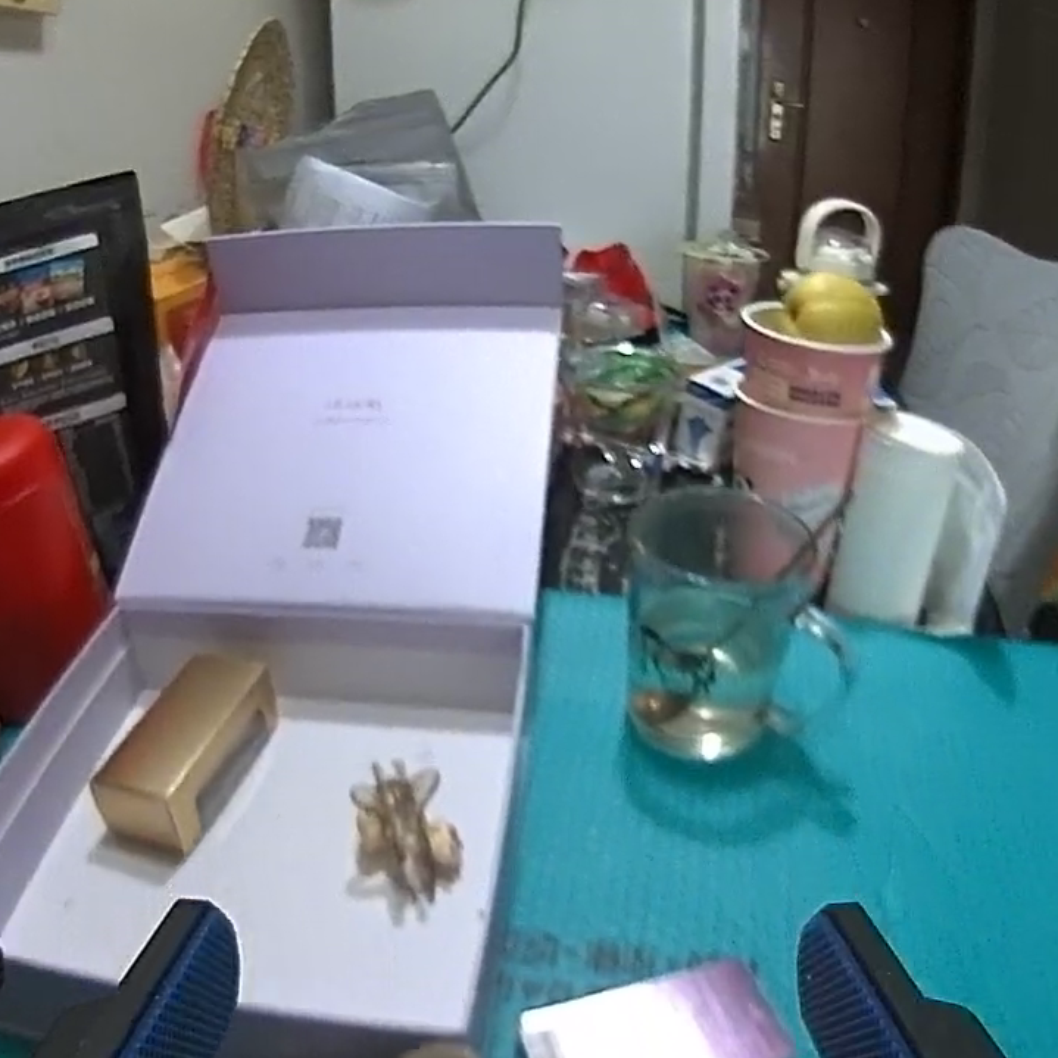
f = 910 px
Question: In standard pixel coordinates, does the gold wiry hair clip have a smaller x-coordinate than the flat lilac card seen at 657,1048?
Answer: yes

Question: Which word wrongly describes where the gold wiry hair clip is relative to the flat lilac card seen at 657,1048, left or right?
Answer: right

